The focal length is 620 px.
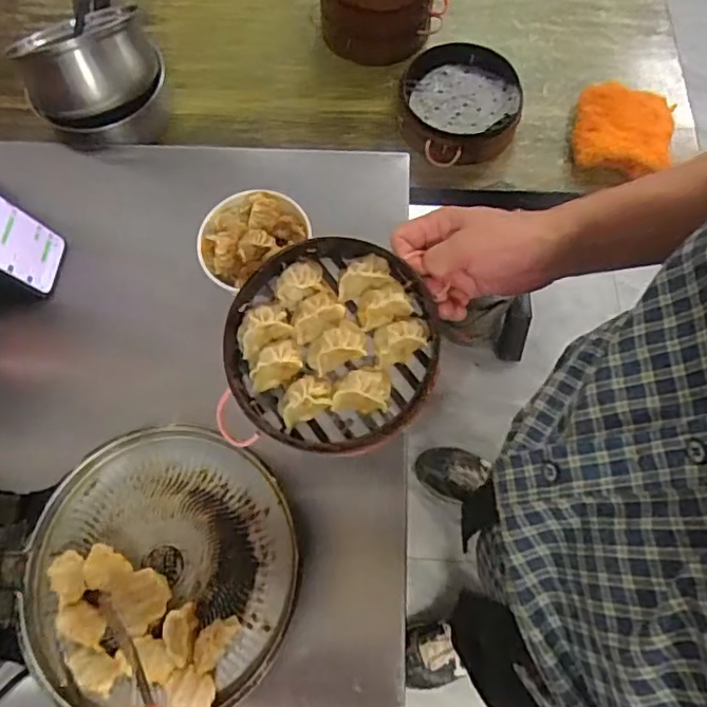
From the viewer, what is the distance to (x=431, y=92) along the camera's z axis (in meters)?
0.851

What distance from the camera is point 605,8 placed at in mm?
971

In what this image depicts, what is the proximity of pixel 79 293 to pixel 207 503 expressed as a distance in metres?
0.335

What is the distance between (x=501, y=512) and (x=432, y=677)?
1.028 meters

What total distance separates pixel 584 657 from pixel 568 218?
0.293m

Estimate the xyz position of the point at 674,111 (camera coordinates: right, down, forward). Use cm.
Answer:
(47.0, -35.6, 87.9)

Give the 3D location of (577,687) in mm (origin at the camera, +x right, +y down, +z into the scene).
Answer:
(126, 185, 377)

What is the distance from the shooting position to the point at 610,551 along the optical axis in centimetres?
33.1

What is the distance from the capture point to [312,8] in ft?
3.089

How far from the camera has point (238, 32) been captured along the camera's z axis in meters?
0.942

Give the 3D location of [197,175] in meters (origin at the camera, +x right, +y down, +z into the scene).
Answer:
(-0.207, -0.236, 0.791)

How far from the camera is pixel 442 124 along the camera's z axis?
83.1cm

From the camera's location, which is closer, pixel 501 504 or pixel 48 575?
pixel 501 504

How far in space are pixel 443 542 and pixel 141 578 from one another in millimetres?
938

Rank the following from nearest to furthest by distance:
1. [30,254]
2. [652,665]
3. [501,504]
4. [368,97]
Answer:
[652,665], [501,504], [30,254], [368,97]

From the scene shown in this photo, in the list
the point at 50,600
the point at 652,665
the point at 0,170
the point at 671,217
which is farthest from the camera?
the point at 0,170

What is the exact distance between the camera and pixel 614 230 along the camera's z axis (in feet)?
1.522

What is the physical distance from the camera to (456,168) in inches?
33.04

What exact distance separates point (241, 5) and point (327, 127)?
30.1cm

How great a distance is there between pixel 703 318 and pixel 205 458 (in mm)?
456

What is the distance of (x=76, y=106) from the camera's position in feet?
2.351

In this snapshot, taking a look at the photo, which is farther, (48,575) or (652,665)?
(48,575)
